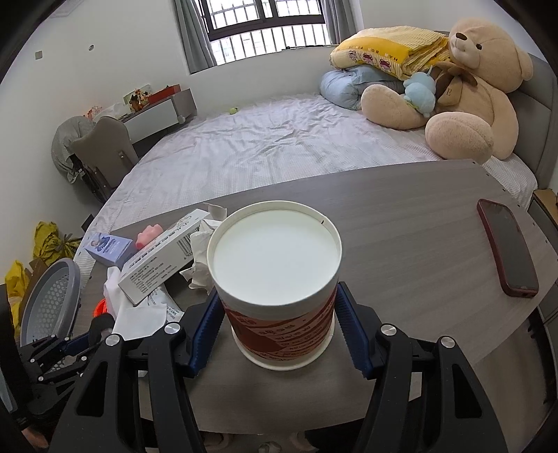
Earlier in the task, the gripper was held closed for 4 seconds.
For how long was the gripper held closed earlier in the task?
4 seconds.
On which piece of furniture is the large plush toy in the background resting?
On the bed.
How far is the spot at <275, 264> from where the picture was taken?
0.078 m
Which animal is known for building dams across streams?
The beaver is known for building dams across streams.
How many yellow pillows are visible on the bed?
There is one yellow pillow on the bed.
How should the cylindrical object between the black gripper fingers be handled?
Grip it gently and keep it upright.
